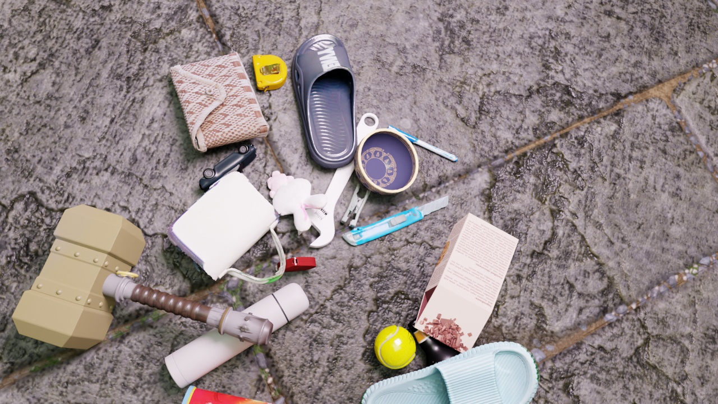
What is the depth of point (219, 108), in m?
0.843
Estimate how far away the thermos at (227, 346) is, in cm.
78.7
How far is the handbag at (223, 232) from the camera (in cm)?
81.3
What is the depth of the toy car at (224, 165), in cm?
85.7
